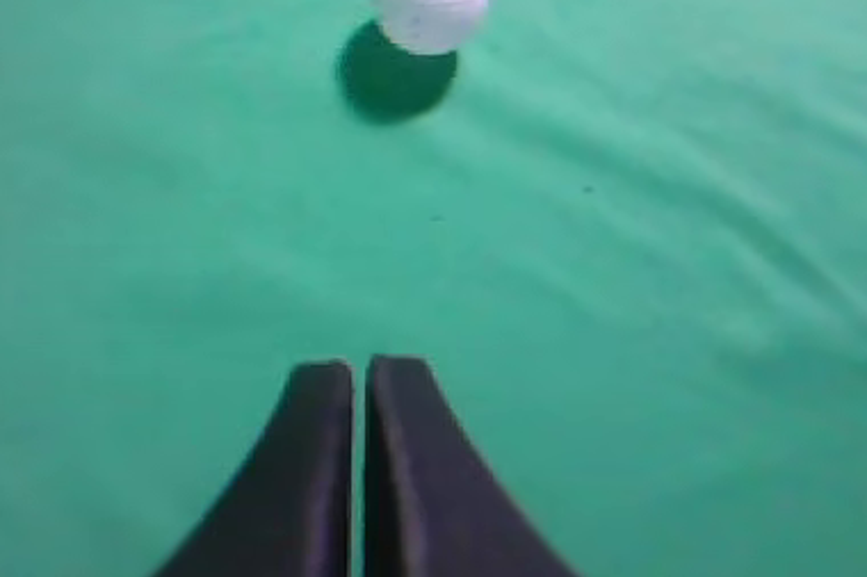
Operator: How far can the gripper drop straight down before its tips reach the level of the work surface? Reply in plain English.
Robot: To bring its tips level with the work surface, the hand must descend 20.4 centimeters.
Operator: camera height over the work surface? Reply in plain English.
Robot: The camera is 32.2 centimeters above the work surface.
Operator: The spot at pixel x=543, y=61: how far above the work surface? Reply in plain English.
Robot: Relative to the work surface, the height of the spot at pixel x=543, y=61 is 0.0 centimeters.
